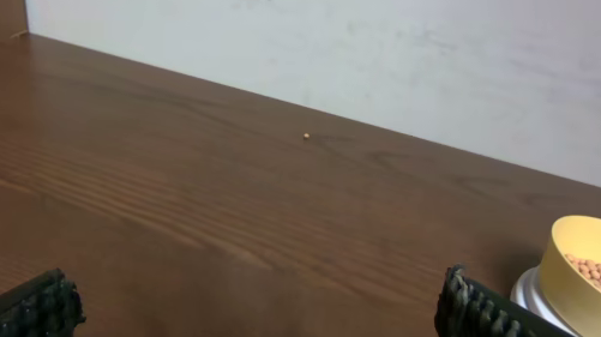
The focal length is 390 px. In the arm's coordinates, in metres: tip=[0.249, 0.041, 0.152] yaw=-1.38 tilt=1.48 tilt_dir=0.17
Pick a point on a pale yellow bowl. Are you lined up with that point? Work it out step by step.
Pale yellow bowl: at (590, 238)
Where the gripper would land, going straight down: below the picture
Offset right in the picture ~ 0.286 m
Offset up in the picture ~ 0.170 m
Picture right, in the arm's axes = (cos(yaw), sin(yaw)) = (cos(-1.38), sin(-1.38)) = (0.190, -0.982)
Picture up, in the arm's axes = (-sin(yaw), cos(yaw)) = (0.982, 0.190)
Move = offset right * picture right + offset up * picture up = 0.286 * (0.190, -0.982) + 0.170 * (0.982, 0.190) = (0.221, -0.249) m
Target = tip + move = (0.249, 0.041) + (0.221, -0.249) = (0.470, -0.208) m
Distance to move = sqrt(0.221**2 + (-0.249)**2) = 0.333 m
Lined up (within 0.02 m)? 0.333 >= 0.02, so no
